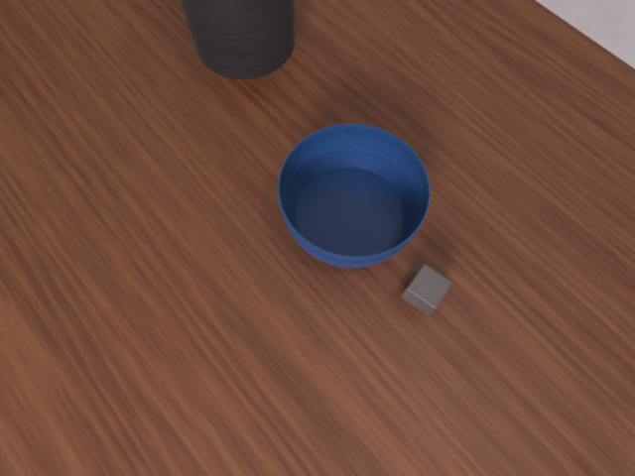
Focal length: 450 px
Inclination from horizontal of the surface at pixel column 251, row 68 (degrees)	88
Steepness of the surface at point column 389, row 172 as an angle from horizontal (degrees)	67
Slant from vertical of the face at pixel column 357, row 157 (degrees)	22
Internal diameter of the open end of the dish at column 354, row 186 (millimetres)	115
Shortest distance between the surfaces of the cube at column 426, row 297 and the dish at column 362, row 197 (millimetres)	20
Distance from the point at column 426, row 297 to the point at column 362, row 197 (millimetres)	108
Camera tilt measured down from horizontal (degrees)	67
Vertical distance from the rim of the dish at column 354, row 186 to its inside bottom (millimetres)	48
